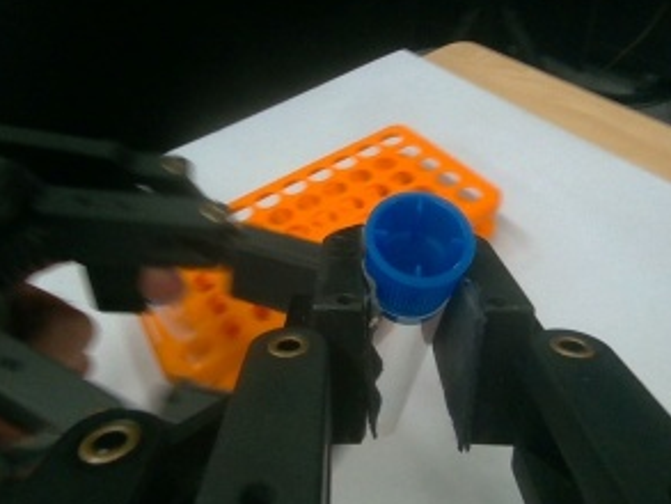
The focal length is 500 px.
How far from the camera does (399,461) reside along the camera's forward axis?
0.27 metres

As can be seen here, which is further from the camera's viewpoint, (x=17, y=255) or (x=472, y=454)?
(x=472, y=454)

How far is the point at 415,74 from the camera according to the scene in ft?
1.83

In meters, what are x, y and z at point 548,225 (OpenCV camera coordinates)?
(0.162, -0.020, 0.372)

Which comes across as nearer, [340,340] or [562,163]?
[340,340]

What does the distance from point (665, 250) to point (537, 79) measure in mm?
288

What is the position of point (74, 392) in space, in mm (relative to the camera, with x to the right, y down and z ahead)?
(-51, 28, 100)

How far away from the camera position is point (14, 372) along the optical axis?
101 millimetres

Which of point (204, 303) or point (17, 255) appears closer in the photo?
point (17, 255)

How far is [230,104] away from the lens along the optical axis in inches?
41.16

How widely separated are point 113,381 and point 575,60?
154.3 cm

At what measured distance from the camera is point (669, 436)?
0.173 feet

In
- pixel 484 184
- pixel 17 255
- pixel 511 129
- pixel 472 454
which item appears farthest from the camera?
pixel 511 129

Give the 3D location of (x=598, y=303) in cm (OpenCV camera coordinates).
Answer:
(17.2, 3.4, 31.9)

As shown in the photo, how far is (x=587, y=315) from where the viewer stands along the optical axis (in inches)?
12.39

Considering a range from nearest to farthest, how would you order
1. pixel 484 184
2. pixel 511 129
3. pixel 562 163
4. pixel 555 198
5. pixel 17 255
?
pixel 17 255, pixel 484 184, pixel 555 198, pixel 562 163, pixel 511 129

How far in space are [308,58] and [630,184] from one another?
91.6 cm

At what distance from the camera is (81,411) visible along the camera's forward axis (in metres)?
0.10

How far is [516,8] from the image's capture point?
4.722ft

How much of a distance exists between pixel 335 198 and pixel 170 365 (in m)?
0.16

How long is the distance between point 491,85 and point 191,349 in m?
0.45

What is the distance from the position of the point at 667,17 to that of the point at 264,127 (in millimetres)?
1308

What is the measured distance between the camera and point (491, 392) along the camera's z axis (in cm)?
7.7
